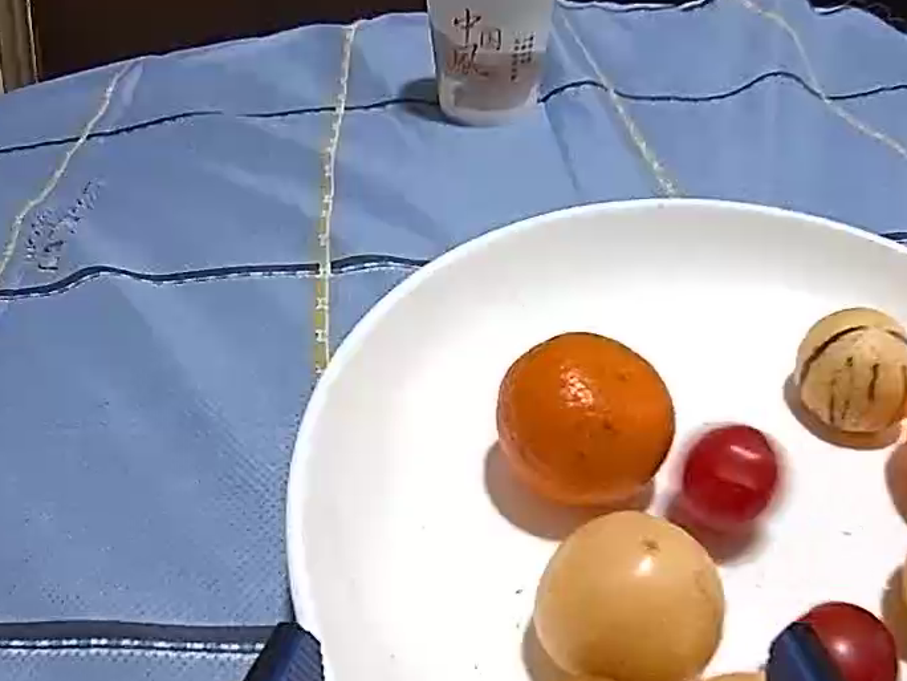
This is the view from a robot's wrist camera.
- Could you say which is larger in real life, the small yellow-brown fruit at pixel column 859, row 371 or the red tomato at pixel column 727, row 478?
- The small yellow-brown fruit
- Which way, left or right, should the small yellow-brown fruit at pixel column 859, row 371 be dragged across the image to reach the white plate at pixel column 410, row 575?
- Left
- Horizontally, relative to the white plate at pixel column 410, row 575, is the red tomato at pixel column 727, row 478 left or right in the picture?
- Right
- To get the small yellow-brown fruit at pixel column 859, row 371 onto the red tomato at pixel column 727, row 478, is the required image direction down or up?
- Down
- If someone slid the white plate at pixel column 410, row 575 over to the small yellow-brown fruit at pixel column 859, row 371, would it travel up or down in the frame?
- Up
